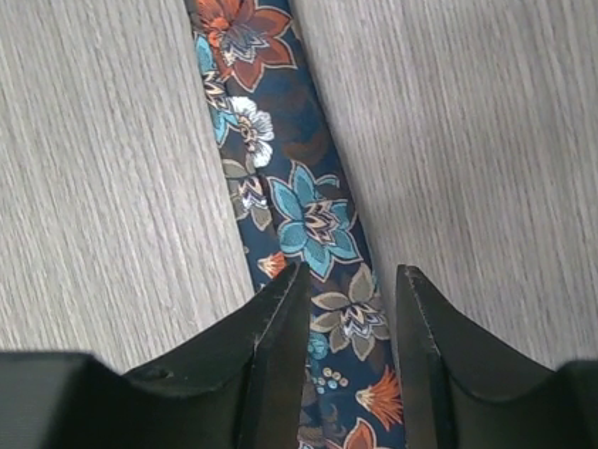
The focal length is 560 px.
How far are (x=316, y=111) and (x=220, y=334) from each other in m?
0.114

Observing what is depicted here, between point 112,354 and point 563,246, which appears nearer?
point 563,246

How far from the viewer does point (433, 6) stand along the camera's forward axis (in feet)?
0.619

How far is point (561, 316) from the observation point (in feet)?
0.647

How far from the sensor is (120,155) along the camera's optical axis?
216 millimetres

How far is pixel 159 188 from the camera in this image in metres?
0.216

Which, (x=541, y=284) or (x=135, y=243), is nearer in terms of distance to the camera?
(x=541, y=284)

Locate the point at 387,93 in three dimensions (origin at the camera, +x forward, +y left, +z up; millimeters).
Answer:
(196, -32, 47)

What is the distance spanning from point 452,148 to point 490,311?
0.205 ft

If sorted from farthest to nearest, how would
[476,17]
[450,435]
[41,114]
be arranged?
[41,114] → [476,17] → [450,435]

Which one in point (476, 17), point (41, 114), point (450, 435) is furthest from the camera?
point (41, 114)

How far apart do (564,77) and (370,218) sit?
0.279 ft

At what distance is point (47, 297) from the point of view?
0.230 m

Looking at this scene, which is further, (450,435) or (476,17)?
(476,17)

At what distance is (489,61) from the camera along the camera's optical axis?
0.617 ft

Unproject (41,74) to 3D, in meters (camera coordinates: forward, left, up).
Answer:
(0.216, 0.095, 0.056)

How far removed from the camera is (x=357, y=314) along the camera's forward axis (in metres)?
0.198

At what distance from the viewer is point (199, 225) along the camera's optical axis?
0.215 meters

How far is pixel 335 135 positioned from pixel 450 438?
0.494ft

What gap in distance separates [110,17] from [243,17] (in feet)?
0.179

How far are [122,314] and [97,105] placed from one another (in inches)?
3.17

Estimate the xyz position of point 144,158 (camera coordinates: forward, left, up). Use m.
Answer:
(0.215, 0.057, 0.025)

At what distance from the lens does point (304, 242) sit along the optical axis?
0.194m
